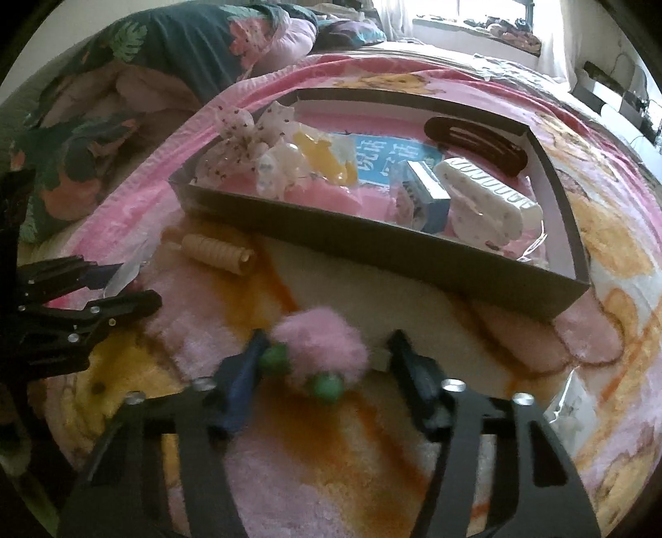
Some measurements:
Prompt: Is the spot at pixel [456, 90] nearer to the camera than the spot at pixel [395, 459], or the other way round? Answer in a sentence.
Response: The spot at pixel [395, 459] is nearer the lens.

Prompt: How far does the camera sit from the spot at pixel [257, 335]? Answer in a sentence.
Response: That's 10.2 cm.

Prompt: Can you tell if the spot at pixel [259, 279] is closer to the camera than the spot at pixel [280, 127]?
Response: yes

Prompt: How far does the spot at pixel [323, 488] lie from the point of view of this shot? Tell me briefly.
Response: Estimated at 7.6 cm.

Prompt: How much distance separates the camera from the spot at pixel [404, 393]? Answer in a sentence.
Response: It's about 8.7 cm away.

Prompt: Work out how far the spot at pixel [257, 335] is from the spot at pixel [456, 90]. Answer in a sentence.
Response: My estimate is 51.8 cm.

